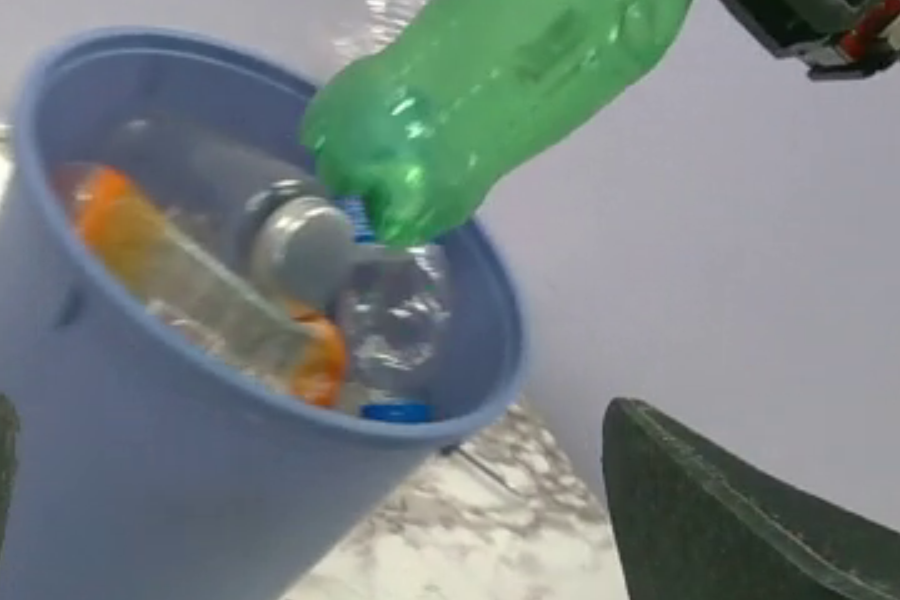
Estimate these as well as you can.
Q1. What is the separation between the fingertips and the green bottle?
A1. The fingertips are 0.162 m from the green bottle.

